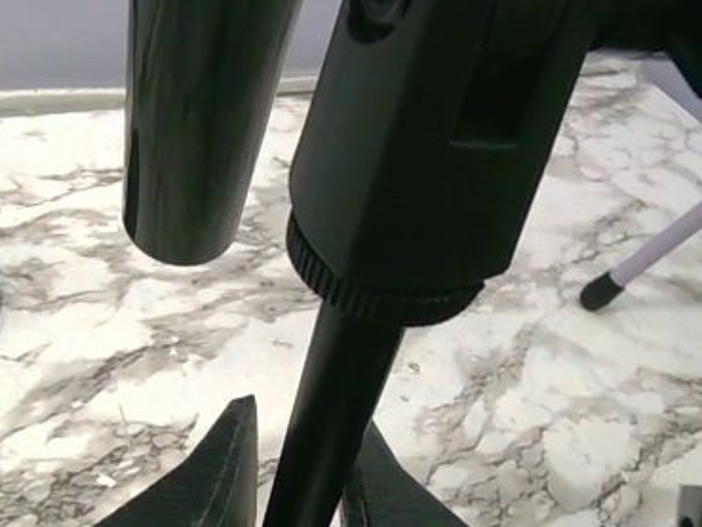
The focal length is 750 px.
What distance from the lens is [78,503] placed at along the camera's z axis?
331mm

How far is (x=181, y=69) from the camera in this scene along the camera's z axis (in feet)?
0.333

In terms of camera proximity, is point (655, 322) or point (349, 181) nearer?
point (349, 181)

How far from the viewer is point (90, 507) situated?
0.331 metres

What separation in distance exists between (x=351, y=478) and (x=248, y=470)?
15mm

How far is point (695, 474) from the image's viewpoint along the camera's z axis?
42.5cm

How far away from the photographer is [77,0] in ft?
1.780

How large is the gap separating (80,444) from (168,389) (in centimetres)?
5.4

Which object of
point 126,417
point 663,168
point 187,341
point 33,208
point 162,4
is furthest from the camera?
point 663,168

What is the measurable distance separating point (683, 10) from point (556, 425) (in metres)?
0.389

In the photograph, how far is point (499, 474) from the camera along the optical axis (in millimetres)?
394

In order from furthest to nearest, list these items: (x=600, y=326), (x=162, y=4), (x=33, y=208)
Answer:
(x=600, y=326) → (x=33, y=208) → (x=162, y=4)

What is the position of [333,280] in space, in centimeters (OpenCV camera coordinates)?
(-0.2, 0.2, 7.7)

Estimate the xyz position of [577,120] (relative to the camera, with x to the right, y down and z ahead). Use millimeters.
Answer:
(211, -132, 711)

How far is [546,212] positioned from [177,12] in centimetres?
52.1

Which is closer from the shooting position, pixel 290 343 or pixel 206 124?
pixel 206 124

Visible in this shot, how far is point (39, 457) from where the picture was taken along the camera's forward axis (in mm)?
343

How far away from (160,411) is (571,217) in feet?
1.187

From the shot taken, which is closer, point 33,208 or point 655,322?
point 33,208

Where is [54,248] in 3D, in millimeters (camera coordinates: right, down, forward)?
(-178, -9, 445)

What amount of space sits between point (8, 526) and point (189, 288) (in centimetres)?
17.3

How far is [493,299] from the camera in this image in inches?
19.64

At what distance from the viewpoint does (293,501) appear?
0.338 ft
